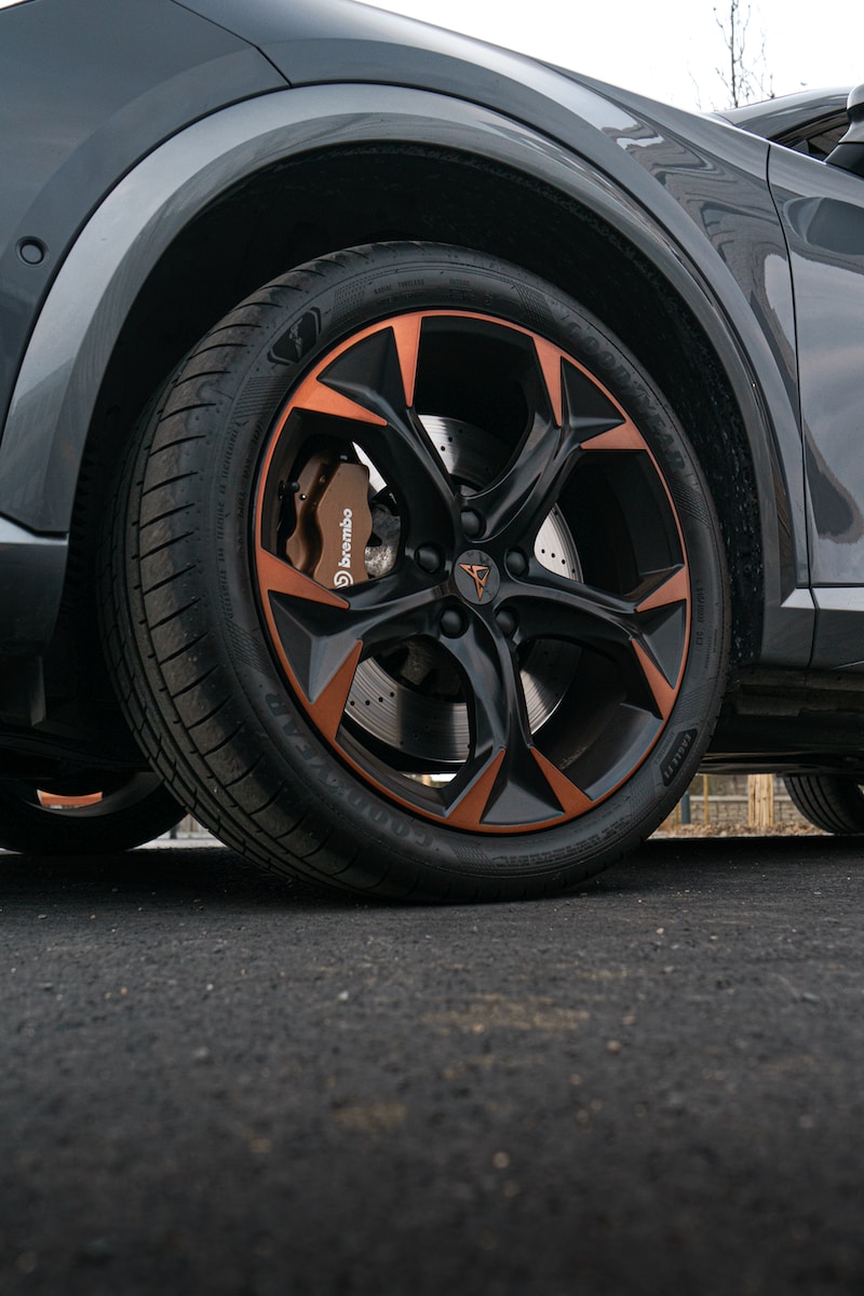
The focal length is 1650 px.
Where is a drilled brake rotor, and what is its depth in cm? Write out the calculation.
Pixel: (419, 666)
Opposite edges: (356, 448), (468, 750)
Size in the image = sqrt((468 - 356)^2 + (750 - 448)^2) = 322 px
Physical size ≈ 35.7 cm
Distance from the camera = focal length * physical size / size in the image = 1650 * 35.7 / 322 = 182.9 cm
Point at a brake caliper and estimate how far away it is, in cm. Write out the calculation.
Pixel: (331, 521)
Opposite edges: (331, 455), (331, 589)
Size in the image = 589 - 455 = 134 px
Physical size ≈ 13.8 cm
Distance from the camera = focal length * physical size / size in the image = 1650 * 13.8 / 134 = 169.9 cm
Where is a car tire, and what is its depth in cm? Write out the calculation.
Pixel: (420, 581)
Opposite edges: (300, 270), (534, 892)
Size in the image = sqrt((534 - 300)^2 + (892 - 270)^2) = 665 px
Physical size ≈ 68.7 cm
Distance from the camera = focal length * physical size / size in the image = 1650 * 68.7 / 665 = 170.5 cm
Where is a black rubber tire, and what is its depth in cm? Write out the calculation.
Pixel: (232, 653)
Opposite edges: (268, 285), (434, 896)
Size in the image = sqrt((434 - 268)^2 + (896 - 285)^2) = 633 px
Physical size ≈ 62.5 cm
Distance from the camera = focal length * physical size / size in the image = 1650 * 62.5 / 633 = 162.9 cm
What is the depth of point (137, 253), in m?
1.60
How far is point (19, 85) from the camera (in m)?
1.59
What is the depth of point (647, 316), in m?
1.93
